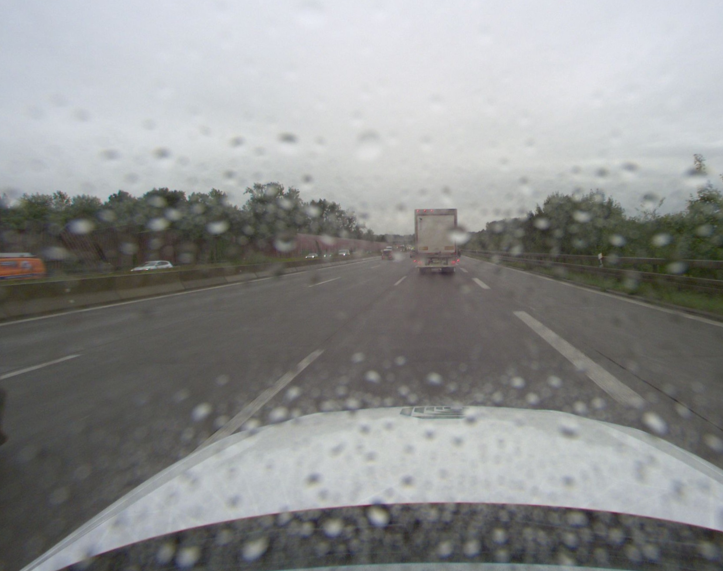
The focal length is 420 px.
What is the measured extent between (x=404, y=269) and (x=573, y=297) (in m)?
13.4

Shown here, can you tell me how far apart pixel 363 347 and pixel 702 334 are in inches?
229

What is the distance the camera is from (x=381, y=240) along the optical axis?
2466cm

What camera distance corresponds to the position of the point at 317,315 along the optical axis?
34.2ft

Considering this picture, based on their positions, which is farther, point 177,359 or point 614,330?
point 614,330

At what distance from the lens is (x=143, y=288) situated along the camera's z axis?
16414 millimetres

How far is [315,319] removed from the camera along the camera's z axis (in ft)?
31.8

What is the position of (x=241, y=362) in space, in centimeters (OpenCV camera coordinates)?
(-159, 102, 630)

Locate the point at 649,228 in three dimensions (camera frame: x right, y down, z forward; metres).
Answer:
(20.35, -3.85, 26.92)

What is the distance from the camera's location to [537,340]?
665cm

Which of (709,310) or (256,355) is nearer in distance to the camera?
(256,355)

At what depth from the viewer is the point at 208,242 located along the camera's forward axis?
62933mm

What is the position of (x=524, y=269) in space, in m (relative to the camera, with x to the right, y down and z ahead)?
(11.08, -1.04, 27.30)

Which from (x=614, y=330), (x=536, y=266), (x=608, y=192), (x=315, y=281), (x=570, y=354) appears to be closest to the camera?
(x=570, y=354)

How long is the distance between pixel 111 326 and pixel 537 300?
403 inches

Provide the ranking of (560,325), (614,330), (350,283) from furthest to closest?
(350,283), (560,325), (614,330)

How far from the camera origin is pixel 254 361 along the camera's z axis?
20.8ft

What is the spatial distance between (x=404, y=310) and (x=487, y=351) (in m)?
4.59

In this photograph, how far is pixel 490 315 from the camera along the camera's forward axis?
9.37 metres

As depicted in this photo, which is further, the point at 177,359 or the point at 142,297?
the point at 142,297

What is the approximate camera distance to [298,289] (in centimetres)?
1756

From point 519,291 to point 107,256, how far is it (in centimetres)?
4302

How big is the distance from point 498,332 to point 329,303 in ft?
20.7
